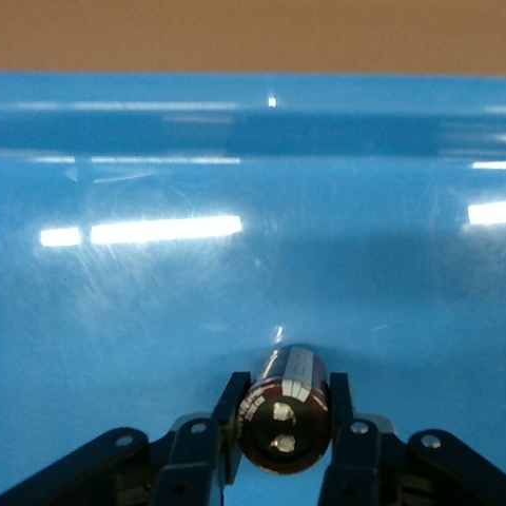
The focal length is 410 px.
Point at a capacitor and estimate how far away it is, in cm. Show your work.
Location: (284, 431)
Opposite edges: (238, 410), (328, 410)
Apparent span = 328 − 238 = 90 px
Real span ≈ 2.8 cm
Depth = focal length × real span / apparent span = 410 × 2.8 / 90 = 12.8 cm
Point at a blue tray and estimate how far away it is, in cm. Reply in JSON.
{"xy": [443, 232], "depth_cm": 17.9}
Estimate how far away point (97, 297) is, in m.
0.177
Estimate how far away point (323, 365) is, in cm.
16.6
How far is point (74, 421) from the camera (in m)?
0.178
